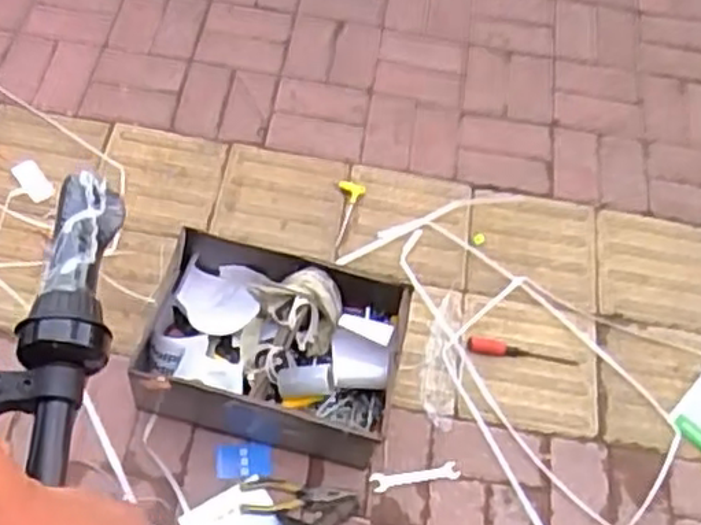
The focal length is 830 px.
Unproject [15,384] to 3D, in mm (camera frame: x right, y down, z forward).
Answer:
(-196, 71, 480)

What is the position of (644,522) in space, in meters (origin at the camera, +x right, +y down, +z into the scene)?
(0.474, 0.422, 1.408)

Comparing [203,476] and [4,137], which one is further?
[4,137]

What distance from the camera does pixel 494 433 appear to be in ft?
4.804

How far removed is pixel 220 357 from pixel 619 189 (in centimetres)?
90.1

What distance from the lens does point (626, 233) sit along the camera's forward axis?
170.0 centimetres

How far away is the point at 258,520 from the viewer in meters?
1.325

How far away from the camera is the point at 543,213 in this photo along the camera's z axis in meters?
1.724

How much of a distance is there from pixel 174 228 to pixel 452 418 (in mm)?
619

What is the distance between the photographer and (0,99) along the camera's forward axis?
1677mm

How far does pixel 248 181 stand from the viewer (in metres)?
1.656

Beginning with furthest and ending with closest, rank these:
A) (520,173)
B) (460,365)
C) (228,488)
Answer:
(520,173) > (460,365) > (228,488)

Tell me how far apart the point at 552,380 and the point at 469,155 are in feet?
1.712

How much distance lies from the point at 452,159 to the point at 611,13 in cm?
63.6

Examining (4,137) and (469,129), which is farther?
(469,129)

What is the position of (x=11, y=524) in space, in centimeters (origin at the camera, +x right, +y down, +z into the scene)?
(-16.0, 12.3, 38.8)

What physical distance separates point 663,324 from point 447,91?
2.189 feet

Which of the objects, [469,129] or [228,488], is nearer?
[228,488]

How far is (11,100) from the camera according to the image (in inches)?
65.79

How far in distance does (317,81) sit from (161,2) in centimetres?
42.0

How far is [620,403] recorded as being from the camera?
150.8 centimetres

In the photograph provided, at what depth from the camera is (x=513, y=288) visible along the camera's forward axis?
1.612 m

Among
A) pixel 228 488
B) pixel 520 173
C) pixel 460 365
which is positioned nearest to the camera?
pixel 228 488
